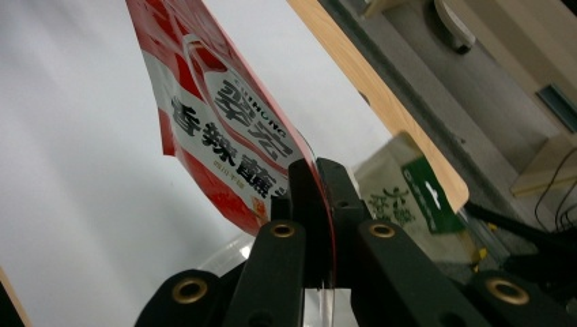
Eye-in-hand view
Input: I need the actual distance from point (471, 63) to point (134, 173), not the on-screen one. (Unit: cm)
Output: ~190 cm.
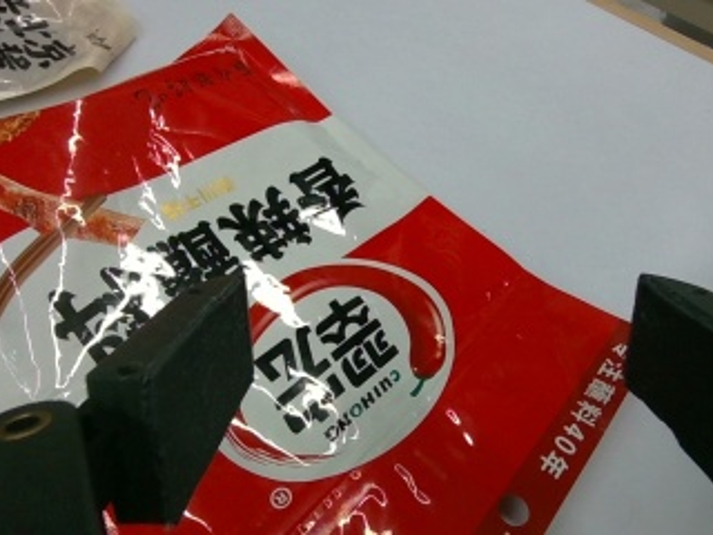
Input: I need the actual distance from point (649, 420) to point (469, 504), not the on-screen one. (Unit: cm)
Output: ~7 cm.
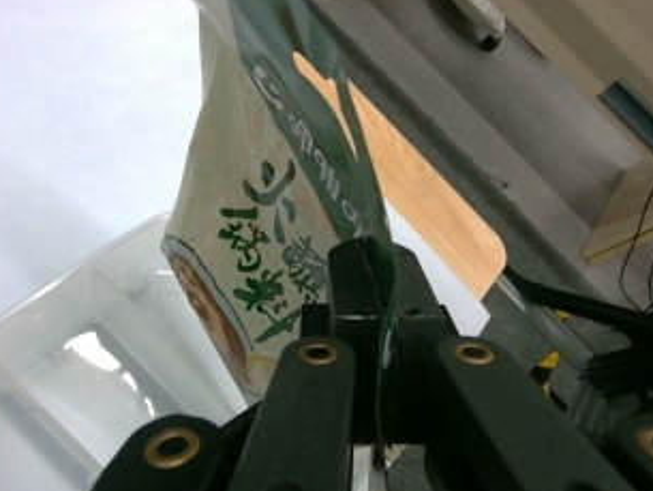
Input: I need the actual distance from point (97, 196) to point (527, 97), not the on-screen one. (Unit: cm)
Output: ~169 cm.
